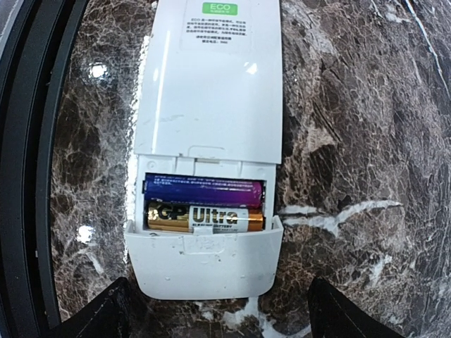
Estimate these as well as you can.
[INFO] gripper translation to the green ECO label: 0.3 cm to the right, then 11.0 cm up, then 4.5 cm forward
